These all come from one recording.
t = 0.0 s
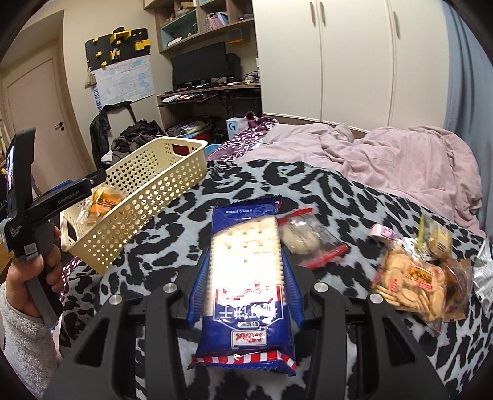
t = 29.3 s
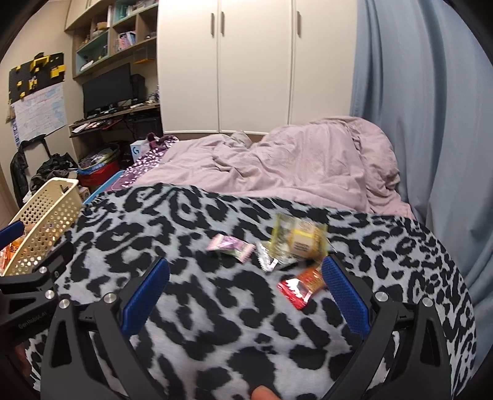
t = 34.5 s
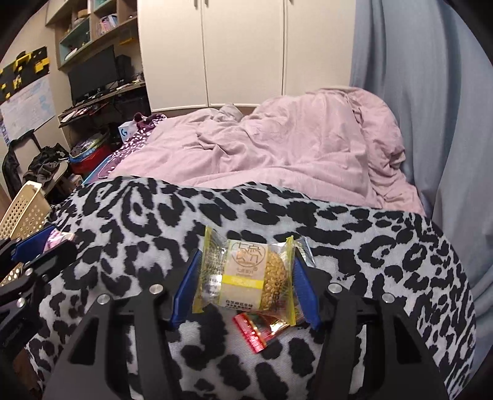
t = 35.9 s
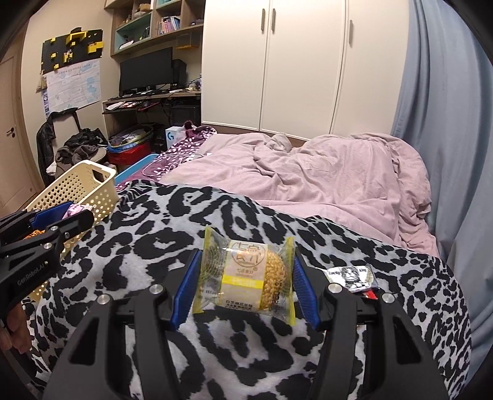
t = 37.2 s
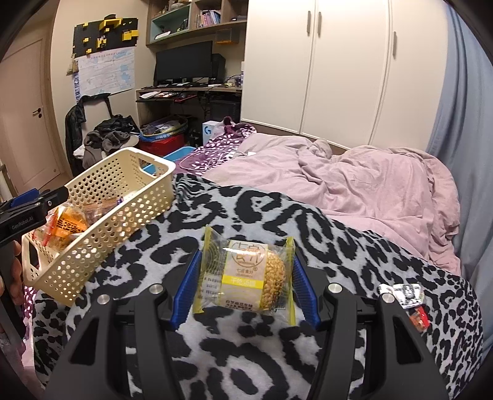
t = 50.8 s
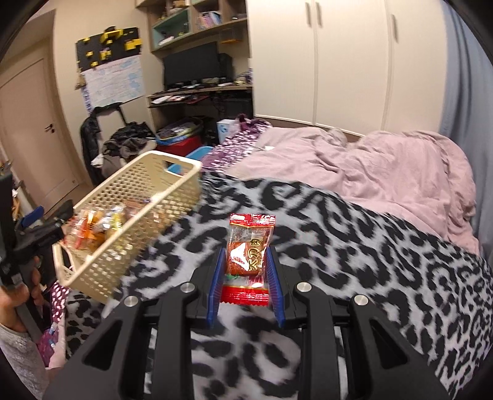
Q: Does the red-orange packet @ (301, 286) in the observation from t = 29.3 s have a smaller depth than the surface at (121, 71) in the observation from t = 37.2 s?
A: yes
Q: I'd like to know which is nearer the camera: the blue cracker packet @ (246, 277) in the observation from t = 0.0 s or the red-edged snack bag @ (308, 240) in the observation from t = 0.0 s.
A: blue cracker packet
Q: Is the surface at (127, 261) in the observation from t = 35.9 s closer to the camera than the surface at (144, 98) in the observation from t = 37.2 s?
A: yes
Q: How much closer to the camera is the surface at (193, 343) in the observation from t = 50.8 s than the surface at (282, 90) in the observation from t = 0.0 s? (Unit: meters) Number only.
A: 0.976
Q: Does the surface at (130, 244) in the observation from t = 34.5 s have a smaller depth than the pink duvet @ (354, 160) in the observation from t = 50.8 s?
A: yes
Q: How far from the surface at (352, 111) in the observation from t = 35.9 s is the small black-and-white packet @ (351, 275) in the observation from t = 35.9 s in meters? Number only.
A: 1.068
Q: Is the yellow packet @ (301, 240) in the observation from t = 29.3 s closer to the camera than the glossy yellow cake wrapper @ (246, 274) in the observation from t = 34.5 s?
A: no
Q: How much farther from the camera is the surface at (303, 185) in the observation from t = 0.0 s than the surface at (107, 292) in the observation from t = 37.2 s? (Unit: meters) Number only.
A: 0.126
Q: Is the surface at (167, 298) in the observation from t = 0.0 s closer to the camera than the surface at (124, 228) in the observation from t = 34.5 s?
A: yes
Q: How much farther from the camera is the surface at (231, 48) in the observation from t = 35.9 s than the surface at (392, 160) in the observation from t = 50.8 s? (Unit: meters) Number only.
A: 0.319
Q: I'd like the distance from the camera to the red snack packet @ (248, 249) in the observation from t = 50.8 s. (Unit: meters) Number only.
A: 0.126
